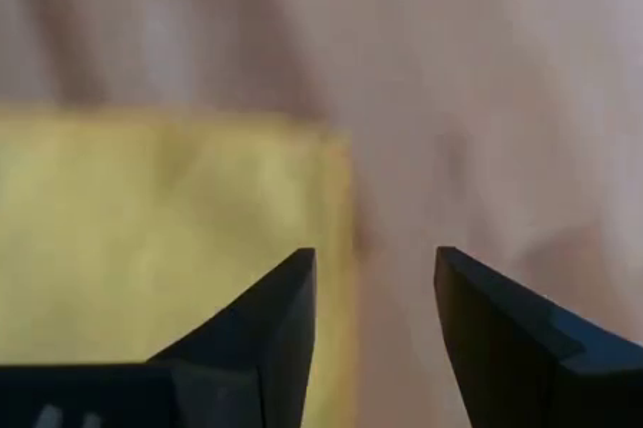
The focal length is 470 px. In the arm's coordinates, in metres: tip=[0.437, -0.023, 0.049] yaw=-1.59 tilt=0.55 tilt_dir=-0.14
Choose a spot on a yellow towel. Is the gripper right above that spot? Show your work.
Yellow towel: at (188, 214)
Spot straight below the gripper: (354, 269)
Error right in the picture ≈ -0.052 m
Error up in the picture ≈ 0.016 m
Picture right, in the arm's axes = (cos(yaw), sin(yaw)) = (cos(-1.59), sin(-1.59)) = (-0.019, -1.000)
Picture up, in the arm's axes = (-sin(yaw), cos(yaw)) = (1.000, -0.019)
Move = error right · picture right + error up · picture up = -0.052 · (-0.019, -1.000) + 0.016 · (1.000, -0.019) = (0.017, 0.052) m
Goal = tip + move = (0.437, -0.023) + (0.017, 0.052) = (0.454, 0.029) m
Distance to move = √(0.017² + 0.052²) = 0.055 m
Lined up (within 0.02 m)? 0.055 ≥ 0.02, so no
